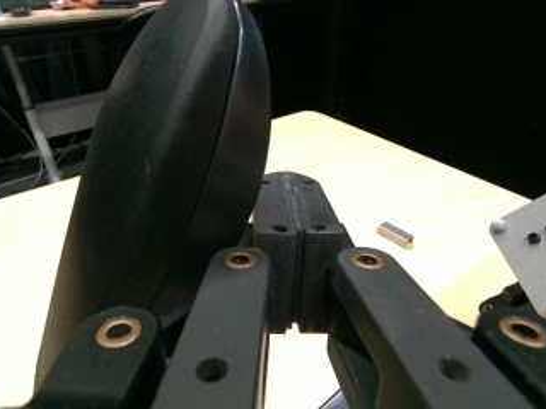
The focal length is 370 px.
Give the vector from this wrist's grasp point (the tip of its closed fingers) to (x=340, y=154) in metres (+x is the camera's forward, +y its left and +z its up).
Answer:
(0.441, -0.094, 0.076)

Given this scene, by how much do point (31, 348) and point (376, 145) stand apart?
1.629ft

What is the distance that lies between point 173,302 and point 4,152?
225.4 cm

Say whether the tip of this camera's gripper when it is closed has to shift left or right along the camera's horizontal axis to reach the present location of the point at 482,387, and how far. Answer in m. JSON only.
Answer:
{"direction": "right", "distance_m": 0.021}

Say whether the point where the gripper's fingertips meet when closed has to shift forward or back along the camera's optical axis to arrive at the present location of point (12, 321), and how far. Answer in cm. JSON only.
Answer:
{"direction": "forward", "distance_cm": 19.0}

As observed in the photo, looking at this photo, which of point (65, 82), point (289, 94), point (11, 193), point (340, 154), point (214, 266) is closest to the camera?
point (214, 266)

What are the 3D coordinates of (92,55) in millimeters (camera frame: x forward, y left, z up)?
(1813, 904, 749)

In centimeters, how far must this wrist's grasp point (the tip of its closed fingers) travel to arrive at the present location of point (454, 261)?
30.6

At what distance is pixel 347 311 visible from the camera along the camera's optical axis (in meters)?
0.07

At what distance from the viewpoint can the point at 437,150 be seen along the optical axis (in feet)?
3.75

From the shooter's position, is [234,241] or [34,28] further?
[34,28]

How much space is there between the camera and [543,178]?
91.3 centimetres

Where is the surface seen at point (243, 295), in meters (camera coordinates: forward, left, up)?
(0.065, 0.005, -0.016)

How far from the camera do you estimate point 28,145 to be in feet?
6.17

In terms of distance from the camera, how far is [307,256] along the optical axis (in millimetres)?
84

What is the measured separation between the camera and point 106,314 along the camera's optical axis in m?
0.06

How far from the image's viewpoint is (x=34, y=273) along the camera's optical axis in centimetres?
34.8

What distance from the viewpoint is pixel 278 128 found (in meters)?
0.63

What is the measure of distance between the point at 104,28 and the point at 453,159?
1.11 metres

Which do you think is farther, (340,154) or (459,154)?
(459,154)

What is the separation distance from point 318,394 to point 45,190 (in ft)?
1.41

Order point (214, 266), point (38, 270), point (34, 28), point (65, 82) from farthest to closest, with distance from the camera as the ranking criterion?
point (65, 82)
point (34, 28)
point (38, 270)
point (214, 266)

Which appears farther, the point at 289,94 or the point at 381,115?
the point at 289,94

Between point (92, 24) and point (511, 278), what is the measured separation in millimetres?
1209

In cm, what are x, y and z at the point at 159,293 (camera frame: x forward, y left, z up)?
(8.0, 2.5, -2.0)

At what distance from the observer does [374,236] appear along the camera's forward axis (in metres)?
0.39

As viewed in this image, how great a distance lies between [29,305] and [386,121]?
47.31 inches
